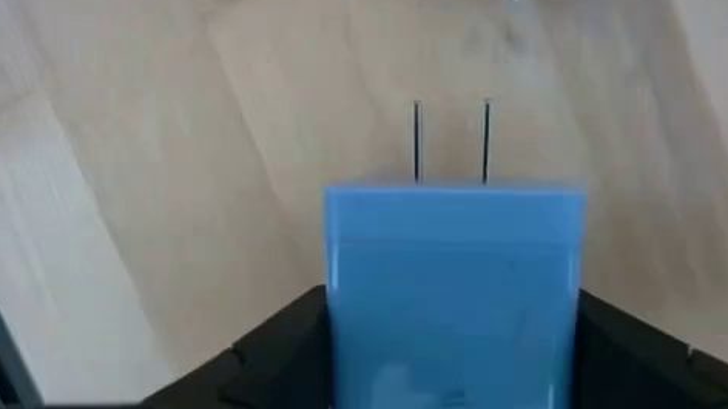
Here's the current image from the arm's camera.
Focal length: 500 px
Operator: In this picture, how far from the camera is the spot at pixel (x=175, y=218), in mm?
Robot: Roughly 121 mm.
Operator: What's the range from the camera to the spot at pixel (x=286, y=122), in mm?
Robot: Maybe 112 mm.
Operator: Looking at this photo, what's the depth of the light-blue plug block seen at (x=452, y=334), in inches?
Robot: Approximately 3.2 in.
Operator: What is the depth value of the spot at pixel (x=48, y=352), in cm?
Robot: Depth: 13.2 cm.
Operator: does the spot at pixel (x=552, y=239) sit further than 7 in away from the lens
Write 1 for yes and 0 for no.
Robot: 0
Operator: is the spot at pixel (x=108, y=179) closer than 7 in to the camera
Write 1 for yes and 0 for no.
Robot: 1
